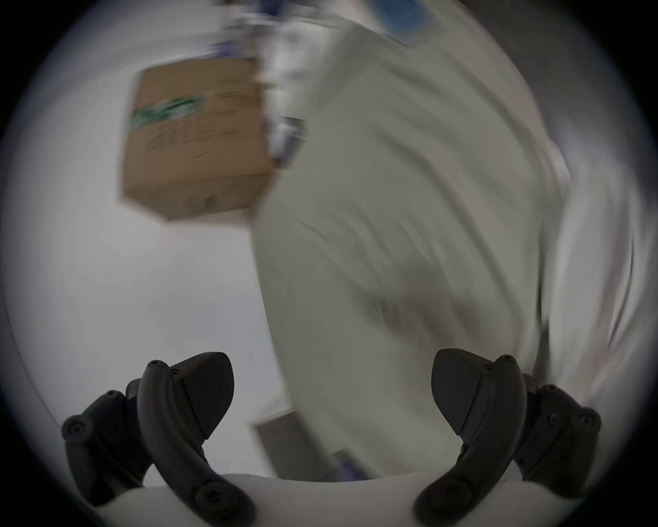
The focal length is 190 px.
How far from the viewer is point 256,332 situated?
1.14m

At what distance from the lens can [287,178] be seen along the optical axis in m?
0.51

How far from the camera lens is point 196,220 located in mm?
912

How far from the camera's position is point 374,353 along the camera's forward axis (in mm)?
332

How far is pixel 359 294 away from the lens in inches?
13.68

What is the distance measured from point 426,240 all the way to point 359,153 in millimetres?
168

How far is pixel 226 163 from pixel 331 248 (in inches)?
15.71

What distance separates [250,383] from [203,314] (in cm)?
59.1

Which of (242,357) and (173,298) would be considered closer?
(173,298)

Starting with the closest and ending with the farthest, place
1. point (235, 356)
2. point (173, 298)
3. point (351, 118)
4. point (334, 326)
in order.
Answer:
point (351, 118)
point (334, 326)
point (173, 298)
point (235, 356)

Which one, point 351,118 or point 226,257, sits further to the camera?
point 226,257

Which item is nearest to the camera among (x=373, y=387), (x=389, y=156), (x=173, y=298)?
(x=389, y=156)

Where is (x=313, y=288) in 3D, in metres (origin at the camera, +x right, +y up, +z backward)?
(-0.041, -0.063, -0.501)

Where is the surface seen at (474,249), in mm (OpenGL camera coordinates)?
(154, 16, -170)

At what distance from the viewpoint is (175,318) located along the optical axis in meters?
0.86

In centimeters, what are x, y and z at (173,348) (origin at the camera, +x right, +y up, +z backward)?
(-92.7, -50.4, -85.2)

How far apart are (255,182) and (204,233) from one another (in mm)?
605

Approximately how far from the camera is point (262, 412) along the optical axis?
1.17 m

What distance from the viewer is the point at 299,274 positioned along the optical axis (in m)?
0.56

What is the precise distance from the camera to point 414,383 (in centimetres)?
25.8

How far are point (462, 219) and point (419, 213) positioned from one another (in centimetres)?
5.7

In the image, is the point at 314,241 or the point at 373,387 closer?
the point at 373,387

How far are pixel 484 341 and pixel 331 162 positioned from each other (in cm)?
36.7
